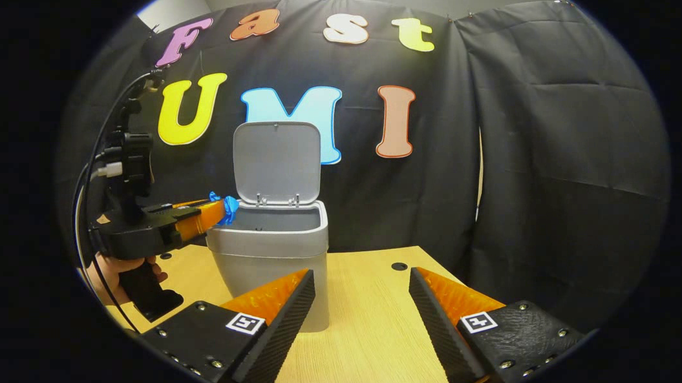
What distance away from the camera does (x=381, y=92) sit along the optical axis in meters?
0.63

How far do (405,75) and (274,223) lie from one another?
0.72 m

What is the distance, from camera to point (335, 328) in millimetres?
338

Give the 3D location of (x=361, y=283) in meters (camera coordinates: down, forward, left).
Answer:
(0.290, 0.516, -0.051)

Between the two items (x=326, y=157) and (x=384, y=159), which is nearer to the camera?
(x=326, y=157)

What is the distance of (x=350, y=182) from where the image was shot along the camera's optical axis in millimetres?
699

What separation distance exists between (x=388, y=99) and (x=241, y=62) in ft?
1.86

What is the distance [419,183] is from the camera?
749 millimetres

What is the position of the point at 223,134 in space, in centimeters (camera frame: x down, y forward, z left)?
(-21.2, 58.8, 40.2)

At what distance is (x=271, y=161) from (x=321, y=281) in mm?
289

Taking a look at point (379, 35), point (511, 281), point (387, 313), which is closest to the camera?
point (387, 313)

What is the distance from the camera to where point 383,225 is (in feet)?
2.51

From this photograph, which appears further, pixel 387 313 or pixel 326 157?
pixel 326 157

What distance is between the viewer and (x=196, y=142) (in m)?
0.57

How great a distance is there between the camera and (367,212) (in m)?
0.74

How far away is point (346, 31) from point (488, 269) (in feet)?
4.01

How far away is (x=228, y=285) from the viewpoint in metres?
0.28
